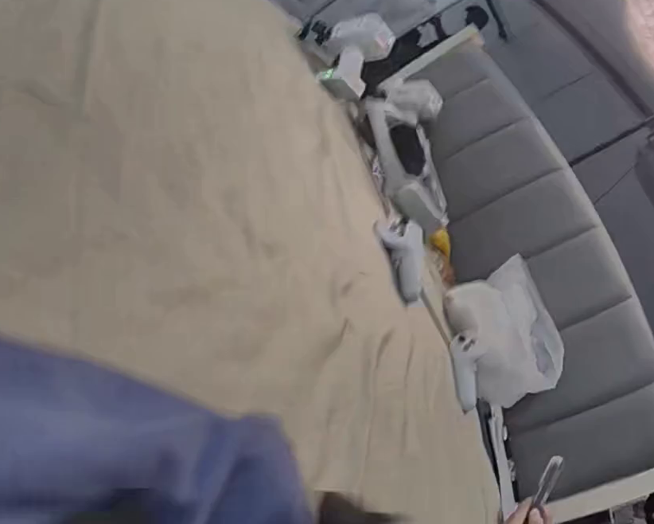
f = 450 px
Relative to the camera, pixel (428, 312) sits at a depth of 68.2 cm.
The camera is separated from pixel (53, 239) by 17.1 cm.
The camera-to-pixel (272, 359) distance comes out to 27.4 cm.
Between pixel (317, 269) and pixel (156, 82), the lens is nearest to pixel (156, 82).
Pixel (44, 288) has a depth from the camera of 15.7 cm.
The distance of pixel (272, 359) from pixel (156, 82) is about 22.5 cm.
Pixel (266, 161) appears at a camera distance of 41.4 cm.
